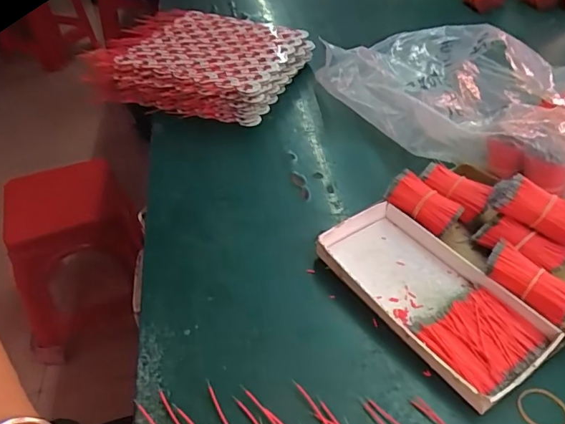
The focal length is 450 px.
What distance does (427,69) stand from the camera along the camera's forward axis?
67.6 cm

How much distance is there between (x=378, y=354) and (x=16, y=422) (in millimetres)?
244

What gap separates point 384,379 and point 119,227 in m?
0.776

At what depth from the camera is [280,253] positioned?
0.424m

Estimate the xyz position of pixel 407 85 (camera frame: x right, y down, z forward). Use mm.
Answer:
(167, -168, 601)

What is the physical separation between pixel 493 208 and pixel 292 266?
18.9 cm

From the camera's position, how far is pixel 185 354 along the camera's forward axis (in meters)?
0.350

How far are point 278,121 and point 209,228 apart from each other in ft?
0.703

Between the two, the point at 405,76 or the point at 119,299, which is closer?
the point at 405,76

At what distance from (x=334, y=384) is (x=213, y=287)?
5.16 inches

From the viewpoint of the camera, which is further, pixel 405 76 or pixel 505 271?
pixel 405 76

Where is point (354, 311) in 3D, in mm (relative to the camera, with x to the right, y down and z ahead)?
(60, 83, 379)

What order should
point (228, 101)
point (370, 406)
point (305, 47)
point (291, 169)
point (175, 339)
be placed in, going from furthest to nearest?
1. point (305, 47)
2. point (228, 101)
3. point (291, 169)
4. point (175, 339)
5. point (370, 406)

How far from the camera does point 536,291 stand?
0.352 meters

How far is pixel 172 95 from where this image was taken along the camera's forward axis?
1.903 ft

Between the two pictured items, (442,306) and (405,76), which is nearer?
(442,306)

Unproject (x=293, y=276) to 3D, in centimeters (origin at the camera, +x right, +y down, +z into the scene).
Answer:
(1.0, 5.7, 40.6)

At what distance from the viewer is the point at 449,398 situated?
32.6 cm

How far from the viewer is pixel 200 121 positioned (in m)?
0.582

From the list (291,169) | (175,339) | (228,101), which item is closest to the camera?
(175,339)

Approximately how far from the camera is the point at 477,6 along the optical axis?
89.1 centimetres

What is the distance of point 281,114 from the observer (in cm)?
60.6

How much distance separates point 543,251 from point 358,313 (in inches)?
6.49
